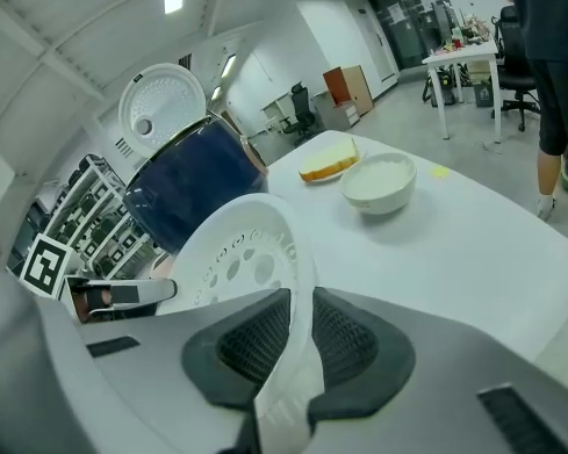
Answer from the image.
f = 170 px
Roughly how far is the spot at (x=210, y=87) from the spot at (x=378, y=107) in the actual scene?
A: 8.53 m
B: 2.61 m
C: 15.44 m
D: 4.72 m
D
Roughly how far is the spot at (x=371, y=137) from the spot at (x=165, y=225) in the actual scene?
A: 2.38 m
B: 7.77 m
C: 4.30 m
A
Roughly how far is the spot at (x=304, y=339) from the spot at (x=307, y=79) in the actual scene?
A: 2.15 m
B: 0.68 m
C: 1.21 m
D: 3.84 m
D
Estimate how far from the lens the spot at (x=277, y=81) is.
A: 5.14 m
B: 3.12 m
B
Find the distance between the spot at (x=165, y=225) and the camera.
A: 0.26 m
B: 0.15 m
A
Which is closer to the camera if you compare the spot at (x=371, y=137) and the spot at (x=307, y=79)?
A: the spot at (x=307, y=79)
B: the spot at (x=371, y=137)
B
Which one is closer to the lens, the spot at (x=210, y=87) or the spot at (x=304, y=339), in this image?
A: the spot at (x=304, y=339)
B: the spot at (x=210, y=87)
A
